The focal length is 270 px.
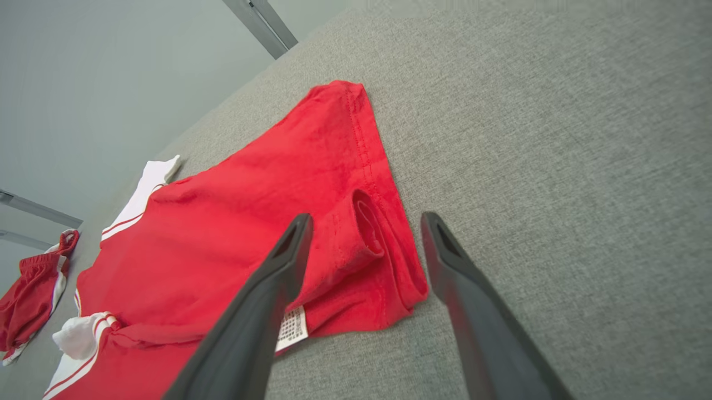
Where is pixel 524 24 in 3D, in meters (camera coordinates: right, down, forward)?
(0.114, -0.119, 0.182)

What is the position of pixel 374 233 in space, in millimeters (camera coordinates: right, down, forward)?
(10, 19, 152)

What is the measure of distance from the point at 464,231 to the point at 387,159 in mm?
68

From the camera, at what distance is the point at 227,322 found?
0.064 m

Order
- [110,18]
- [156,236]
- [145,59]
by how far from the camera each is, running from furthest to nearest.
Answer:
[145,59], [110,18], [156,236]

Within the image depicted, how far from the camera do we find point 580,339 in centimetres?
10.6

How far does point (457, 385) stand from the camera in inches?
4.71

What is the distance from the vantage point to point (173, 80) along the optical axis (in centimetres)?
64.6

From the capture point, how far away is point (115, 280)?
0.904ft

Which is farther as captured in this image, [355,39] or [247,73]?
[247,73]

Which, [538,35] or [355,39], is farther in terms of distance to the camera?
[355,39]

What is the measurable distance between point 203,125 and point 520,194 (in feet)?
1.361

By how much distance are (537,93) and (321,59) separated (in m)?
0.220

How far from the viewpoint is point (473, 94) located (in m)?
0.174

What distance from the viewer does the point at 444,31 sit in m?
0.216

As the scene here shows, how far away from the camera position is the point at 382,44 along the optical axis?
24.9 cm

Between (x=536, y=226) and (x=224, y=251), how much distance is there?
8.10 inches

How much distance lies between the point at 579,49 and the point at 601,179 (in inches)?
3.39

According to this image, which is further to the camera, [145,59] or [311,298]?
[145,59]

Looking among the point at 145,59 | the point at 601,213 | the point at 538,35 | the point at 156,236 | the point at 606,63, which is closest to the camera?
the point at 601,213

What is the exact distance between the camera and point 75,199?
836mm

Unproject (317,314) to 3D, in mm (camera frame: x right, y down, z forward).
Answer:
(-21, 64, 149)

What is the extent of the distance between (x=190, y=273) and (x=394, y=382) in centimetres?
17.9
